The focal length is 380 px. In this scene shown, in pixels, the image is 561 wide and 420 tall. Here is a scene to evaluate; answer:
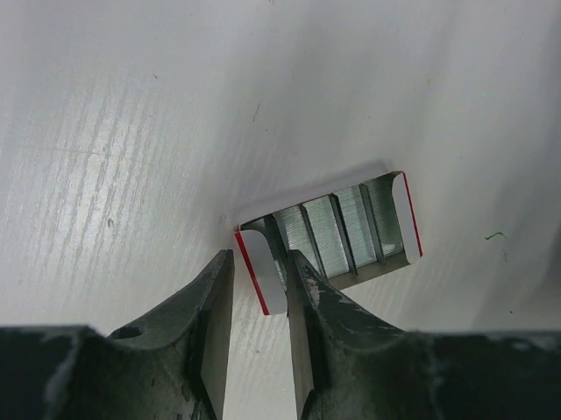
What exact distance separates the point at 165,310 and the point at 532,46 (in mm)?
176

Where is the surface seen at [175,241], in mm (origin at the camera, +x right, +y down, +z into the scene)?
(-42, 13, 150)

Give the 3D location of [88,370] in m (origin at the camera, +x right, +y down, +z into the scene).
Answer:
(-0.017, 0.015, 0.033)

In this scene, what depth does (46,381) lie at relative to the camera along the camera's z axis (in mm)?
30

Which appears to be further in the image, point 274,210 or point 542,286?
point 542,286

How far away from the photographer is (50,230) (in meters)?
0.14

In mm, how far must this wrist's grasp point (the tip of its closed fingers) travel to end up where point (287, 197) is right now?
27

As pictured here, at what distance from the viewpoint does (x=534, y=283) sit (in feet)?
0.61

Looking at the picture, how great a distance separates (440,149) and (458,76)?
0.03 metres

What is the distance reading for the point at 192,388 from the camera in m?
0.06

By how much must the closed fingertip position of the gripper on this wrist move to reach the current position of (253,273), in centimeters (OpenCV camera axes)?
(-0.3, 0.7, 0.6)

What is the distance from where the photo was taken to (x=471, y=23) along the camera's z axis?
0.15 m

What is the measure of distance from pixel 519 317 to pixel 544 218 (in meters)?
0.05

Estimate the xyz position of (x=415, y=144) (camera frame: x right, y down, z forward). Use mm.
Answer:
(56, -27, 160)

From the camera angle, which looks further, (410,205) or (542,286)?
(542,286)

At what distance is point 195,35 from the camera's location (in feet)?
0.44

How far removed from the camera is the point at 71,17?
0.13 metres

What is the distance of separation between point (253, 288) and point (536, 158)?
0.451 ft

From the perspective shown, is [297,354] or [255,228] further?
[255,228]

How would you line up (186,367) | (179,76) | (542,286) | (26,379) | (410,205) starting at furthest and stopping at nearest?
(542,286) > (410,205) > (179,76) > (186,367) > (26,379)

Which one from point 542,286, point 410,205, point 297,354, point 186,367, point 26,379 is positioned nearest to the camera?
point 26,379

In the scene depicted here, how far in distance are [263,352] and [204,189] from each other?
78 mm

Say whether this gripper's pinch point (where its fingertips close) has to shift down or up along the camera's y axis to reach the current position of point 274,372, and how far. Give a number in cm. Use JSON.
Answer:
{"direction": "down", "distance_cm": 5.5}

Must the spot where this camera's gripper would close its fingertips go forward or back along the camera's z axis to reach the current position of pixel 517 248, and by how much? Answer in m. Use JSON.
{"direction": "forward", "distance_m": 0.032}

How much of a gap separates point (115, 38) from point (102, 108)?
25 millimetres

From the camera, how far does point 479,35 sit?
0.15 meters

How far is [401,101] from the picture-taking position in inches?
6.09
